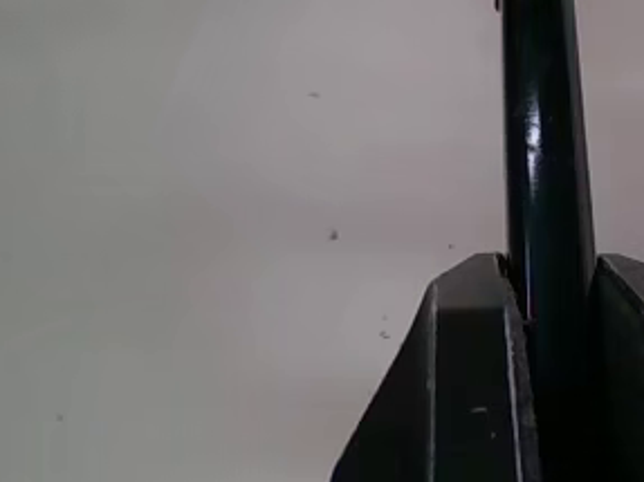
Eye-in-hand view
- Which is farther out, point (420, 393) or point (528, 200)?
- point (528, 200)
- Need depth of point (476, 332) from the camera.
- 7.3cm
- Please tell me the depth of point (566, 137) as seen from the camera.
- 9.4cm
